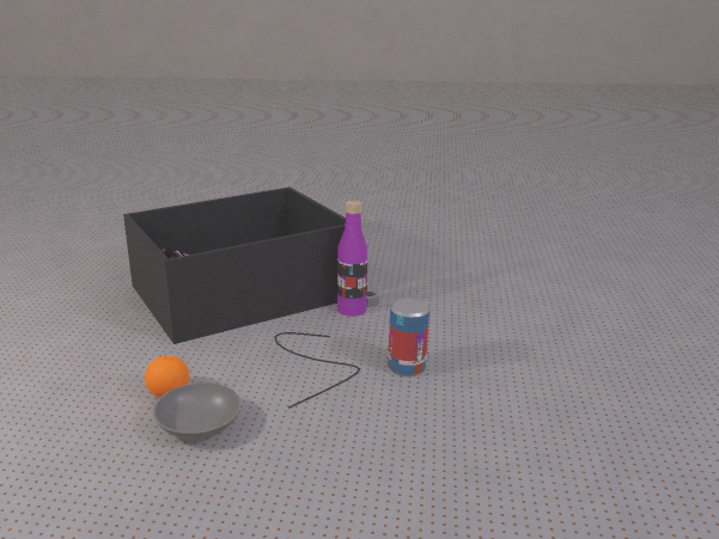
The can at (x=408, y=337) lies at roughly 1.15 metres from the camera.
With the bottle at (x=352, y=264) set to zero depth, the surface at (x=275, y=171) sits at 1.04 metres.
Of the bowl at (x=196, y=410) and the surface at (x=5, y=275), the one in front from the camera's view is the bowl at (x=196, y=410).
The bottle at (x=352, y=264) and the can at (x=408, y=337) are 0.25 metres apart.
The distance between the lens and the surface at (x=595, y=267) is 1.64 metres.
The extra depth of the surface at (x=208, y=236) over the surface at (x=272, y=253) is 0.23 metres.
Depth-wise, of the surface at (x=416, y=175) and the surface at (x=153, y=276), the nearer is the surface at (x=153, y=276).
As the crow flies, the bowl at (x=196, y=410) to the surface at (x=153, y=276) is 0.34 metres.
